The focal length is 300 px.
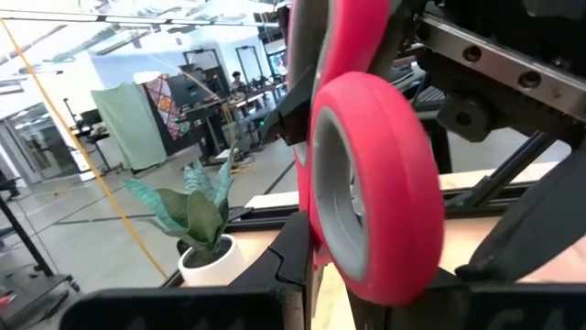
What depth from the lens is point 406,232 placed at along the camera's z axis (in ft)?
0.163

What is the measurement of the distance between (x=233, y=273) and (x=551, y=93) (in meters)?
0.490

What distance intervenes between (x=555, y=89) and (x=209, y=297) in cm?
10.4

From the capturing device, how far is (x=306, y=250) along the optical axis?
7.4 cm

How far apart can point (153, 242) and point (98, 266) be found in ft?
1.737

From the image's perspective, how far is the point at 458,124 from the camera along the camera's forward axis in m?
0.121

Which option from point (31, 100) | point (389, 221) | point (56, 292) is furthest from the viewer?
point (31, 100)

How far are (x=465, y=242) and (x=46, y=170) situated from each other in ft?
20.061

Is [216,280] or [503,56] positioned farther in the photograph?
[216,280]

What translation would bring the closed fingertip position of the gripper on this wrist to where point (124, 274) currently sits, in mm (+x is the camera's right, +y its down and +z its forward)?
(-1540, 928, 2512)

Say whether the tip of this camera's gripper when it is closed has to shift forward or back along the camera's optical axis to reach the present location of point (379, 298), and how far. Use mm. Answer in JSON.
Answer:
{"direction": "back", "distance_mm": 55}

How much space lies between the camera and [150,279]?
2444 mm

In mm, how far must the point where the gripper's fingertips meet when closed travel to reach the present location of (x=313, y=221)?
18

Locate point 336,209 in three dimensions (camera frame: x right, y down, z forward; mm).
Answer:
(11, 11, 79)

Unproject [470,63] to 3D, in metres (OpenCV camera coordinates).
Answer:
(0.058, -0.035, 0.098)

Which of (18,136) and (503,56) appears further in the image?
(18,136)

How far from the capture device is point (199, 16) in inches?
206.02

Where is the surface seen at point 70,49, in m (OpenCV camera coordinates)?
(-3.725, -1.954, 4.842)

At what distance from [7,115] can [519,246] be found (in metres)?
6.368

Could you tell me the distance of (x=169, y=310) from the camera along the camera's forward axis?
0.117 feet

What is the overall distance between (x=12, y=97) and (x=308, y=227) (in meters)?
6.319

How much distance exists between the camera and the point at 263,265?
0.067 m

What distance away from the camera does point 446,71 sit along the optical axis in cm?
11.3

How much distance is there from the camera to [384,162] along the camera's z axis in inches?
2.00

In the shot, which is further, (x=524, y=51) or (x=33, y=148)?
(x=33, y=148)

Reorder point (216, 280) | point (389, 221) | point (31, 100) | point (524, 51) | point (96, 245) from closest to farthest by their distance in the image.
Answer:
point (389, 221) < point (524, 51) < point (216, 280) < point (96, 245) < point (31, 100)

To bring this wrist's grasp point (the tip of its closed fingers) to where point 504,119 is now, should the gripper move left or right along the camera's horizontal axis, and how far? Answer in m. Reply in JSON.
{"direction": "right", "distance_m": 0.066}
